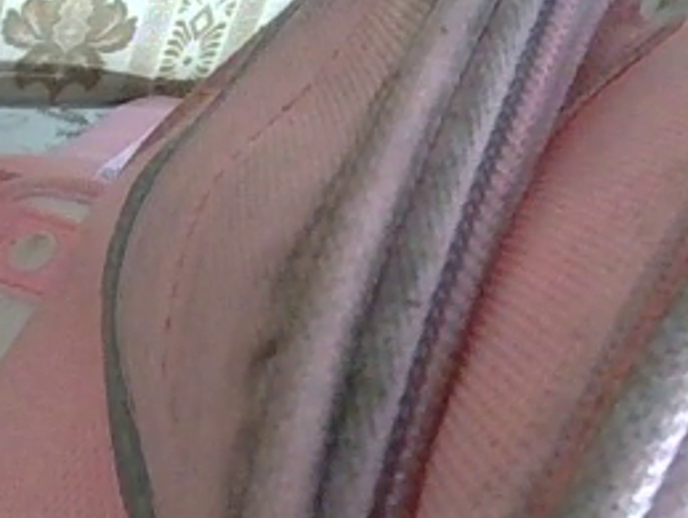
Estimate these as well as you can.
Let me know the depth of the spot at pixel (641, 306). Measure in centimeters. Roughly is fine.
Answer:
6 cm.
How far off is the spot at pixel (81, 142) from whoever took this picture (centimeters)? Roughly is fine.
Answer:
48 cm.
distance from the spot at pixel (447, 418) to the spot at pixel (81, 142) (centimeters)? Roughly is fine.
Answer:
44 cm.
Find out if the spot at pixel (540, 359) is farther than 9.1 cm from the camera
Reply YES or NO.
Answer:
NO.
